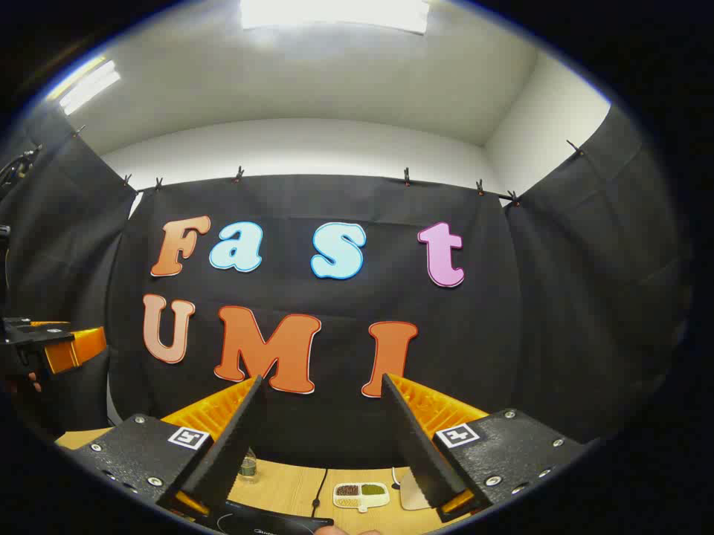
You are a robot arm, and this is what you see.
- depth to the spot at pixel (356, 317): 0.633 meters.
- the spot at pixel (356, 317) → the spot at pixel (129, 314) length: 0.792 meters.
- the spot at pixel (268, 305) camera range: 0.612 meters.
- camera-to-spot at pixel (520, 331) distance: 0.667 meters.
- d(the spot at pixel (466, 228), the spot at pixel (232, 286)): 0.830 meters.
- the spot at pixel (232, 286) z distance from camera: 0.621 meters.
